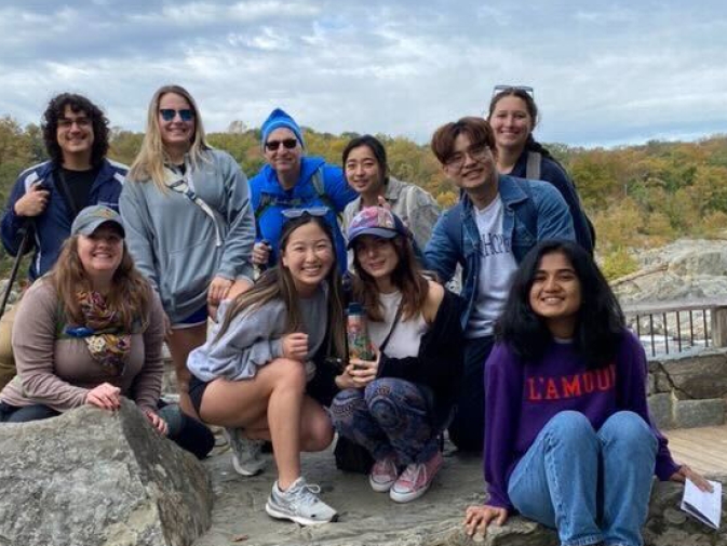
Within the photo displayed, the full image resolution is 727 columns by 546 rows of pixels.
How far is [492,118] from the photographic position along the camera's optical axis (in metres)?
3.17

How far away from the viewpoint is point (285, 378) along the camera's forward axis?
2626mm

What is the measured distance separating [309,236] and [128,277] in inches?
23.7

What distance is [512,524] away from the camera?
7.82 feet

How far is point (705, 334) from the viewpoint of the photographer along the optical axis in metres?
6.65

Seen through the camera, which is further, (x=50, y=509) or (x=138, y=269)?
(x=138, y=269)

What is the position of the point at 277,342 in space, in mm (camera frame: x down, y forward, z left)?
(218, 2708, 272)

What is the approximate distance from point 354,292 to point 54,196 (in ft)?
4.07

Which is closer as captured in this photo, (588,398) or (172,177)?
(588,398)

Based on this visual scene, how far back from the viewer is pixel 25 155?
97.6 feet

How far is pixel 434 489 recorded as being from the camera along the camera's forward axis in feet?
9.21

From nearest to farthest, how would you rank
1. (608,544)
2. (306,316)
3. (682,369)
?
1. (608,544)
2. (306,316)
3. (682,369)

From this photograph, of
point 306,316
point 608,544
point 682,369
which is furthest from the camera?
point 682,369

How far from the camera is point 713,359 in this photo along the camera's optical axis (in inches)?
244

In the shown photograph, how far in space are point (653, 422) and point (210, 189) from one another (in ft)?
5.59

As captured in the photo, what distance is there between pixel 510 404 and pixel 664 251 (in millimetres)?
22114

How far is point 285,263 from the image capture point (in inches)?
107

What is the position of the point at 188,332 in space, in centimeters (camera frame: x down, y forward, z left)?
(23, 329, 67)

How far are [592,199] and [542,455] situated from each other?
28.2 m

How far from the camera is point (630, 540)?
219 cm

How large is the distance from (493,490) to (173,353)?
4.83 feet

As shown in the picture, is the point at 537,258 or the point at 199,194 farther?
the point at 199,194

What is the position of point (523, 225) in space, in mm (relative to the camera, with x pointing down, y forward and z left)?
(-156, 2852, -522)
